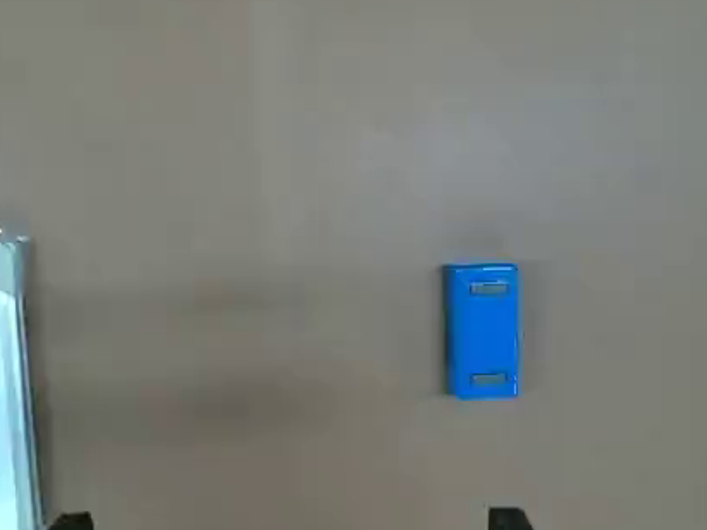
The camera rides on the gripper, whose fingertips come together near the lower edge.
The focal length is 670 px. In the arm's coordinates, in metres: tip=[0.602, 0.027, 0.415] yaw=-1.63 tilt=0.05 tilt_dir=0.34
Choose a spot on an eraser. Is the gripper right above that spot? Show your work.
Eraser: pixel (480, 331)
Where the gripper would land: (334, 309)
Gap right in the image ≈ 0.116 m
Gap up in the image ≈ -0.014 m
Image right, in the arm's axes = (cos(yaw), sin(yaw)) = (cos(-1.63), sin(-1.63)) = (-0.059, -0.998)
Image up, in the arm's axes = (-sin(yaw), cos(yaw)) = (0.998, -0.059)
Move = gap right · image right + gap up · image up = 0.116 · (-0.059, -0.998) + (-0.014) · (0.998, -0.059) = (-0.021, -0.115) m
Goal = tip + move = (0.602, 0.027) + (-0.021, -0.115) = (0.581, -0.088) m
Distance to move = √((-0.021)² + (-0.115)²) = 0.117 m
Lined up (within 0.02 m)? 0.117 ≥ 0.02, so no
